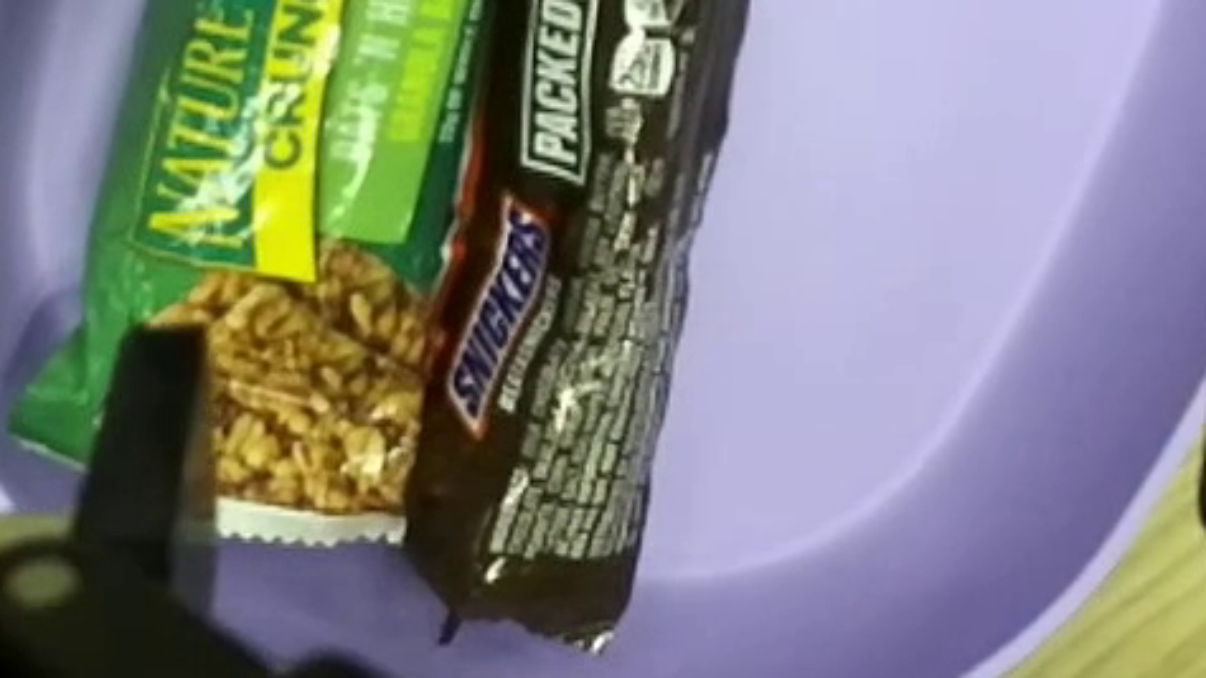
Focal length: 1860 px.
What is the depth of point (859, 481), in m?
0.303
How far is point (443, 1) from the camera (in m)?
0.233
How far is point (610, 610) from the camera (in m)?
0.268
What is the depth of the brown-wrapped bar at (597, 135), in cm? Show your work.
Real size ≈ 3.2 cm
Edge pixels: (480, 111), (714, 159)
Size in pixels = √((714 - 480)² + (159 - 111)²) = 239 px
Distance from the camera = focal length · real size / size in pixels = 1860 · 3.2 / 239 = 24.9 cm
